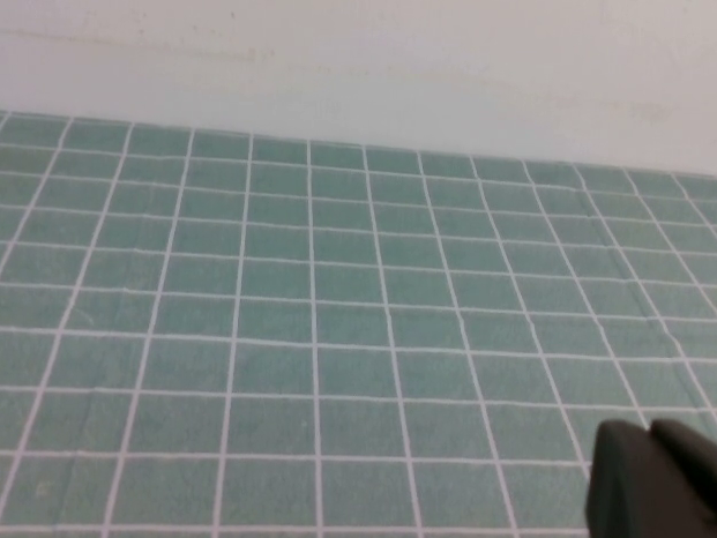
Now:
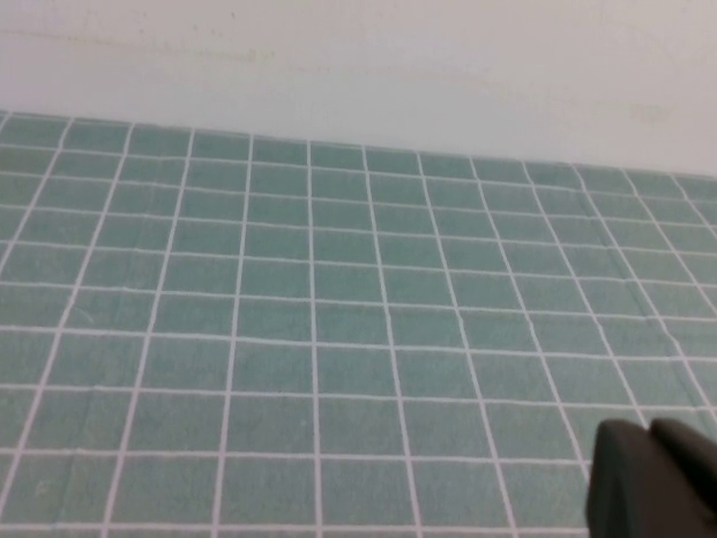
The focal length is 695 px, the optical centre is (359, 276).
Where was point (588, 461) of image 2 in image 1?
[588, 462]
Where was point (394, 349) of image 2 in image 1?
[395, 350]
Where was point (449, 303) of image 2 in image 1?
[450, 303]
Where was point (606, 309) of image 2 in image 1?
[607, 310]
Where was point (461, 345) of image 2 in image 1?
[462, 347]
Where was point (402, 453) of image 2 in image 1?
[403, 454]
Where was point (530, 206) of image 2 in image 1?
[531, 205]
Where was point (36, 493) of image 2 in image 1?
[36, 495]
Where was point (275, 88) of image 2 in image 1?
[275, 87]
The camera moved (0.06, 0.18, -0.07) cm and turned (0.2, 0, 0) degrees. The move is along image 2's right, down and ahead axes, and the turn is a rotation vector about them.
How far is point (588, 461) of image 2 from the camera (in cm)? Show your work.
In image 1: (588, 462)
Lens distortion: small
With the camera's turn undone = (588, 462) rotated by (-0.2, 0, 0) degrees = (588, 465)
Shift in y = 465 − 461 = 4 px, too small to triangulate
Depth ≈ 36.0 cm
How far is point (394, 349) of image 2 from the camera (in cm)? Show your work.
In image 1: (395, 350)
Lens distortion: small
With the camera's turn undone = (395, 350) rotated by (-0.2, 0, 0) degrees = (395, 352)
Shift in y = 352 − 349 = 3 px, too small to triangulate
Depth ≈ 39.6 cm
